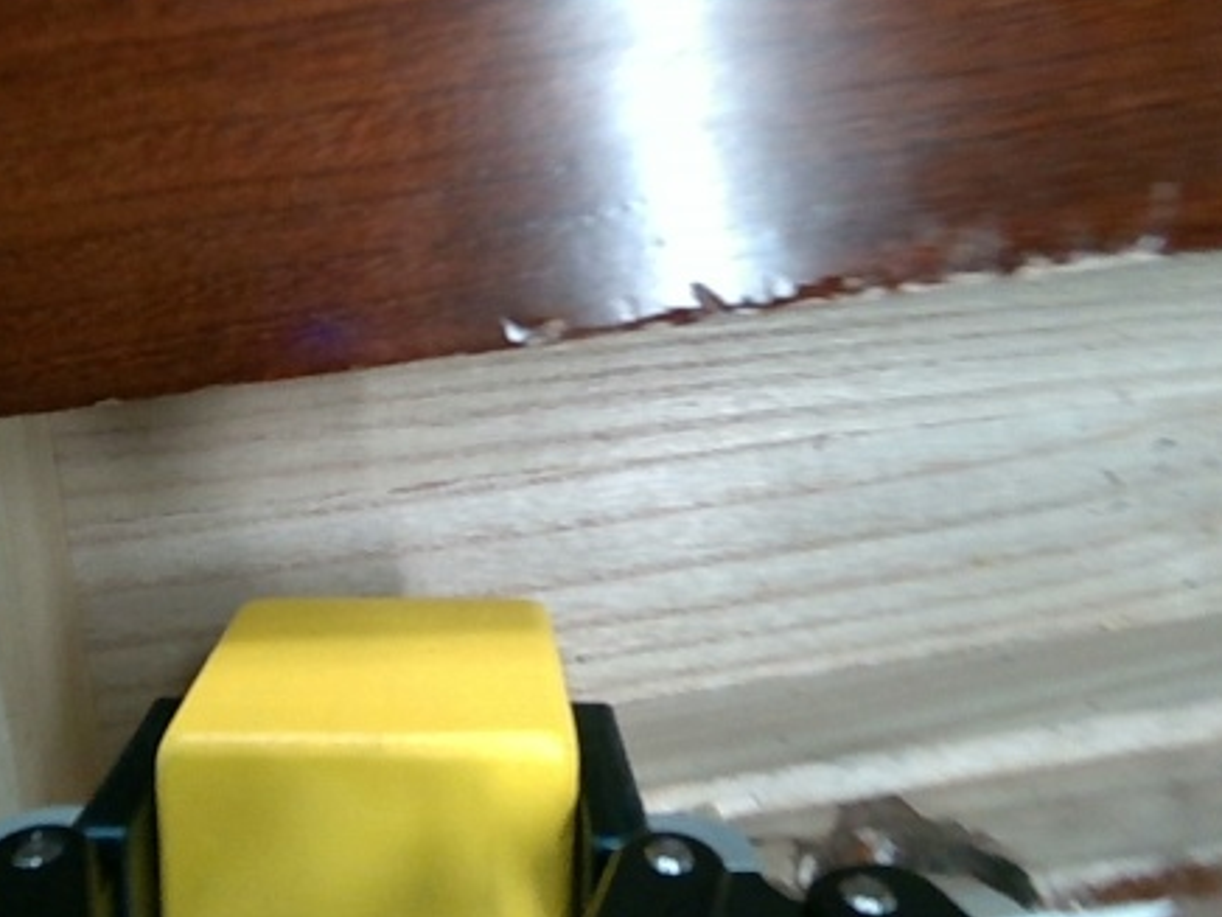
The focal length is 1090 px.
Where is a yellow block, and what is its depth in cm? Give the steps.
Position in the image: (371, 755)
Edges: (161, 817), (573, 817)
Span in pixels = 573 - 161 = 412 px
Real span ≈ 4.8 cm
Depth = focal length × real span / span in pixels = 1090 × 4.8 / 412 = 12.7 cm
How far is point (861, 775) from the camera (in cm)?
21.0
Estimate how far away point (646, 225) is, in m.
0.151
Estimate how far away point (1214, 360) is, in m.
0.254
